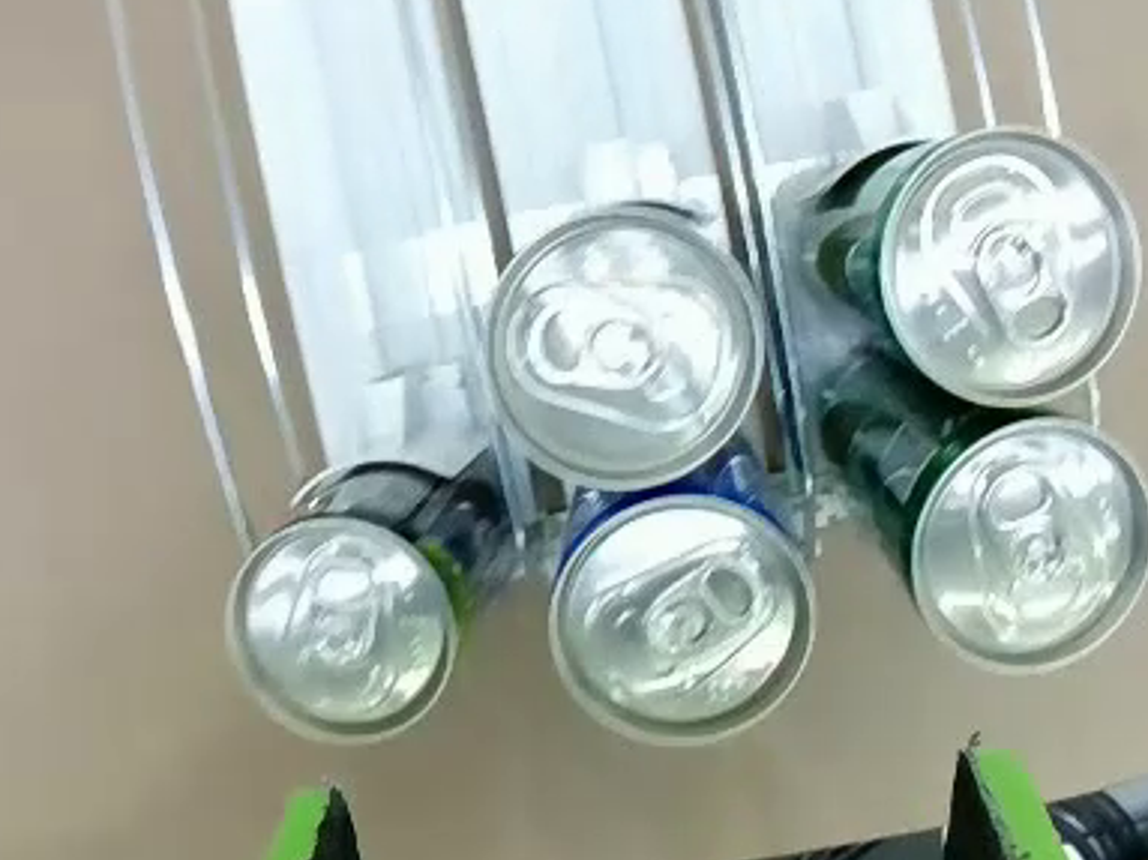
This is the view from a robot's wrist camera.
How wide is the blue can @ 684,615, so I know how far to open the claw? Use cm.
5.2cm
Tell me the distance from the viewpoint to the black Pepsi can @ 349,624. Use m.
0.232m
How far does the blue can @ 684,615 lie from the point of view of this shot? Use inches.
8.3in
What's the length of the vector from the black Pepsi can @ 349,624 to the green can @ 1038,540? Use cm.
14.6cm
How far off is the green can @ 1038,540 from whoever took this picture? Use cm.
20.3cm
